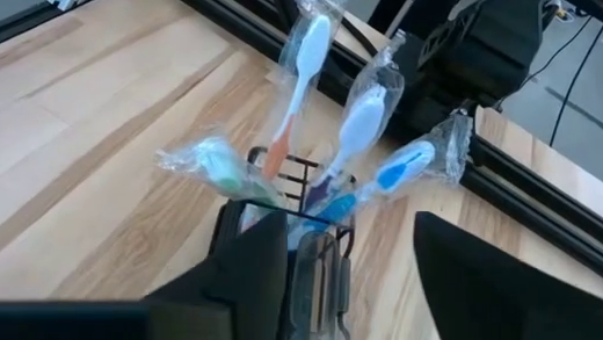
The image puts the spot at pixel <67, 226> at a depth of 0.273 metres.
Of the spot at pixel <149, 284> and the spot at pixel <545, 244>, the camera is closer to the spot at pixel <149, 284>.
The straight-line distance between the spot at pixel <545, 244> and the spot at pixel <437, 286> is 0.438 metres.
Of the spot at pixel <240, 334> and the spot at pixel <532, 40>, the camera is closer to the spot at pixel <240, 334>.
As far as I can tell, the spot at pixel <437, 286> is 0.088 metres from the camera.
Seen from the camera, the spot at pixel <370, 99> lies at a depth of 0.150 metres.
